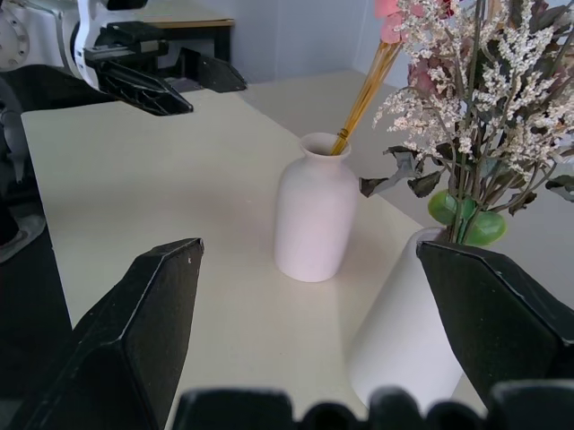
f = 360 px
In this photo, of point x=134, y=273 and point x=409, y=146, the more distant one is point x=409, y=146.
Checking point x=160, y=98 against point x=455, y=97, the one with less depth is point x=455, y=97.
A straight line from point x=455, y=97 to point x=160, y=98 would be 18.4 cm long.
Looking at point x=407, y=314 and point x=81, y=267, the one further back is point x=81, y=267.
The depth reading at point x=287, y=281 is 37.6 cm.
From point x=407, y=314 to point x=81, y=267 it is 31.9 cm.
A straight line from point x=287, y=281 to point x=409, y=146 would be 21.6 cm long.
